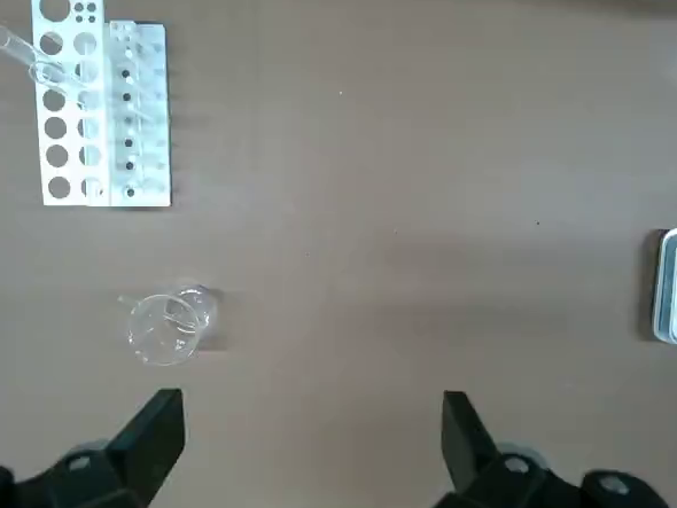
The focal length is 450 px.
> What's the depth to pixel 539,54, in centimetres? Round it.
56cm
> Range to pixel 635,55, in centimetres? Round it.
56cm
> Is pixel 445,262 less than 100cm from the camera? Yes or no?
Yes
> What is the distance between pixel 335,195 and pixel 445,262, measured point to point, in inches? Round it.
7in
